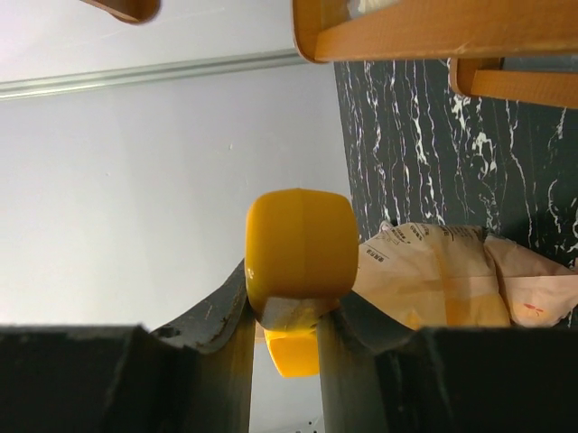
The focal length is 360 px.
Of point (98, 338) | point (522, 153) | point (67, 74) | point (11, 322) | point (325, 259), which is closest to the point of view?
point (98, 338)

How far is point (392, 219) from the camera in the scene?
24.27 inches

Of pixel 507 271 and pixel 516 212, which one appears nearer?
pixel 507 271

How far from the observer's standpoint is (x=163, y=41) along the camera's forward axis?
2.382ft

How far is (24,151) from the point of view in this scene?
841 millimetres

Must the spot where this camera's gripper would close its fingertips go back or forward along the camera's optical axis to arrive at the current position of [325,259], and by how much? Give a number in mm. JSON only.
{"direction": "back", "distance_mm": 67}

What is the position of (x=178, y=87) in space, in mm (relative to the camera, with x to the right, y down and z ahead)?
(-277, -324, 853)

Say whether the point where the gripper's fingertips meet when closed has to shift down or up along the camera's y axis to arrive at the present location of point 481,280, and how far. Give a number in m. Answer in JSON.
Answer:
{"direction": "down", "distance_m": 0.028}

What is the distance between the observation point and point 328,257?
82 mm

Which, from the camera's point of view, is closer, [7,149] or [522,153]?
[522,153]

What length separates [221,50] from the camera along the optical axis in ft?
2.657

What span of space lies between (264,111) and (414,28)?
790 mm

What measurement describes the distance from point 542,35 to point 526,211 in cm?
27.3

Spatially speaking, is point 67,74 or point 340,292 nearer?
point 340,292

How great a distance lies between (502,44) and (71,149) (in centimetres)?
97.5

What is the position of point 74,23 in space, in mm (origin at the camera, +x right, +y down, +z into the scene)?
(-381, -345, 611)

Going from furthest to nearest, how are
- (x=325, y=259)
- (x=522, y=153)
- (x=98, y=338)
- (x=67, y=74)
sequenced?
1. (x=67, y=74)
2. (x=522, y=153)
3. (x=325, y=259)
4. (x=98, y=338)

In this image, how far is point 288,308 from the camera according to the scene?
3.70 inches

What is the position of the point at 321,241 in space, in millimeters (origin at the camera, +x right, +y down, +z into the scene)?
(7, 5, 83)

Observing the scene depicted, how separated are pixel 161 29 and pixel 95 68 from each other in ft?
0.740

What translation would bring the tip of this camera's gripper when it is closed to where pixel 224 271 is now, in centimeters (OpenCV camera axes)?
(-17.4, 11.4, 76.2)

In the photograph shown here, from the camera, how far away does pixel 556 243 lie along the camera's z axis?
270 mm

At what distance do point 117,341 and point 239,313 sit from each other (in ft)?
0.188

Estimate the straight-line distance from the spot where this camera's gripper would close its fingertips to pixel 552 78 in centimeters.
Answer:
21.6

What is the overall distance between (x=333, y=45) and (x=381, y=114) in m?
0.395

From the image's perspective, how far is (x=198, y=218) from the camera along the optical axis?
892mm

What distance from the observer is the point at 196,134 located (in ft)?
2.853
